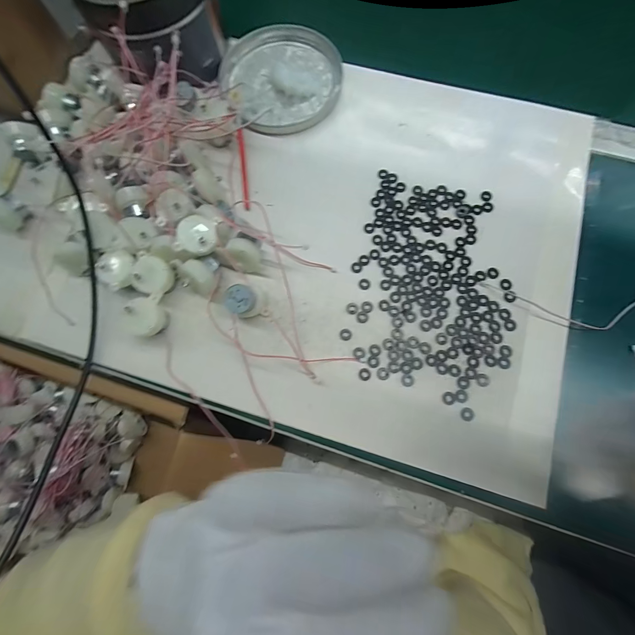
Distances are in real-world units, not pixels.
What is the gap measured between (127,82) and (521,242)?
1.376 ft

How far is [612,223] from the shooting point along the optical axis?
0.907 ft

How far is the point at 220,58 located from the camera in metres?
0.313

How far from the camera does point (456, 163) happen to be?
0.977 feet

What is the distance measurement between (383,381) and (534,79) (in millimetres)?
934

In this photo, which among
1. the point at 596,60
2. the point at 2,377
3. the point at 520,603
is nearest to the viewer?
the point at 520,603

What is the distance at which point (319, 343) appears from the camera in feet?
0.863

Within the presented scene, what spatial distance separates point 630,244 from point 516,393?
181 mm

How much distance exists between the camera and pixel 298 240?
28.4cm

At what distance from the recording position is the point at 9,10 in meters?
0.274

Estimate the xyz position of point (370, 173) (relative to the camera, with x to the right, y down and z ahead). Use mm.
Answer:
(54, -145, 299)

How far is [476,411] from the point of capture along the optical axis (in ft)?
0.804

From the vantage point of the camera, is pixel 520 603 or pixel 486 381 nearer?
pixel 486 381

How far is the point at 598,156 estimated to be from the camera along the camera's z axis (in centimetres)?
29.2

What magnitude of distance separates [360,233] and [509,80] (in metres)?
0.850

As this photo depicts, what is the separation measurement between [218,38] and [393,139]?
20.7 cm

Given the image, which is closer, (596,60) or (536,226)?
(536,226)

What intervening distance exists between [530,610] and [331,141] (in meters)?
0.517

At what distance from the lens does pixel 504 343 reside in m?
0.257

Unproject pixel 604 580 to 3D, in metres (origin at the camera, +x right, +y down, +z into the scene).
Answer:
(0.809, 0.742, 0.833)

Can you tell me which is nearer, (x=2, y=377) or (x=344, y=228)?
(x=344, y=228)

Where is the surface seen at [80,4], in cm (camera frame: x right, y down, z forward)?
(-20.9, -27.6, 26.1)

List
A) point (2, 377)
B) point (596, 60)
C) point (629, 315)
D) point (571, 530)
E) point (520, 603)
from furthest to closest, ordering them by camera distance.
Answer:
point (596, 60)
point (2, 377)
point (520, 603)
point (629, 315)
point (571, 530)
